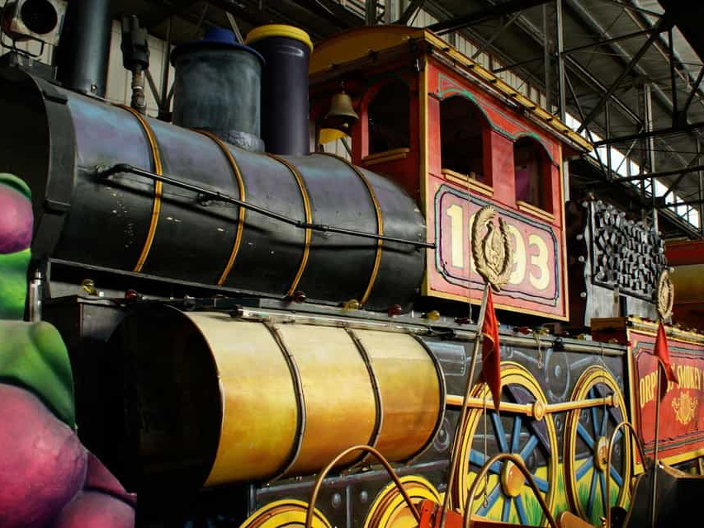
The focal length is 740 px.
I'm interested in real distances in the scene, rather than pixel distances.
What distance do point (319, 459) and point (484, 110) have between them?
2945mm

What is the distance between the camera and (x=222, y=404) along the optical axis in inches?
82.8

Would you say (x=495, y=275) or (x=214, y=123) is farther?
(x=495, y=275)

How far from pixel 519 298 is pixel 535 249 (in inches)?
17.9

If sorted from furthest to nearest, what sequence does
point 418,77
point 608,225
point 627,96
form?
point 627,96, point 608,225, point 418,77

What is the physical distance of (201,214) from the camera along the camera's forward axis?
117 inches

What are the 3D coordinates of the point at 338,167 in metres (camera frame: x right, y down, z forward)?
(-0.07, -0.51, 3.93)

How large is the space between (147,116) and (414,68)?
5.72ft

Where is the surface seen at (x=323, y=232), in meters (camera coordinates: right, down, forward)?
(-0.13, -0.15, 3.52)

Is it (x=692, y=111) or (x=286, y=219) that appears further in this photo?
(x=692, y=111)

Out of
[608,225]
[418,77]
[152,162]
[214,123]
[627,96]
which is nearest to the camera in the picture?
[152,162]

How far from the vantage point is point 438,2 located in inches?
450

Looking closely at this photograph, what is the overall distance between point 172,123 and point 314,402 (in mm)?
1841

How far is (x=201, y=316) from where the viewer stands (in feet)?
7.67

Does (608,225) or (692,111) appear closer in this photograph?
(608,225)

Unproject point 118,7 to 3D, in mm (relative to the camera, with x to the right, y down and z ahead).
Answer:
(-3052, -3359, 9688)

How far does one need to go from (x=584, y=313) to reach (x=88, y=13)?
13.7ft

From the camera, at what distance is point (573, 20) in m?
12.7

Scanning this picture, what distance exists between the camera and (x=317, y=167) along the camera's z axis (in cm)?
383

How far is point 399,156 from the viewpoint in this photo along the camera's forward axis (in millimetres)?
4369

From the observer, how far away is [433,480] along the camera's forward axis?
3.25 m

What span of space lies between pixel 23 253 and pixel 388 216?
2323 mm

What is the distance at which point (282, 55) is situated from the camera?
14.2 feet
